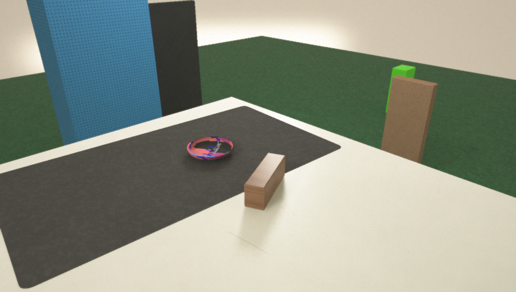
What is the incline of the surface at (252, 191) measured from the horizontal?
90 deg
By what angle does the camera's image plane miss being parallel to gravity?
26 deg
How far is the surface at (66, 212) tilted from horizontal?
0 deg
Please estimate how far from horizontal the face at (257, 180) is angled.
0 deg
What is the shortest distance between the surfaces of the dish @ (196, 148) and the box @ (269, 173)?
5.8 centimetres
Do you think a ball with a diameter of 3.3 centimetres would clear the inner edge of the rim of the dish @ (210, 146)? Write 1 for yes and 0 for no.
1
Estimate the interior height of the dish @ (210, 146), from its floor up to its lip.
0.8 centimetres
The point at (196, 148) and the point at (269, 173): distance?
14.3 centimetres
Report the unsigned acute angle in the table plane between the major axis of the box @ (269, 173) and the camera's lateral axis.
70 deg
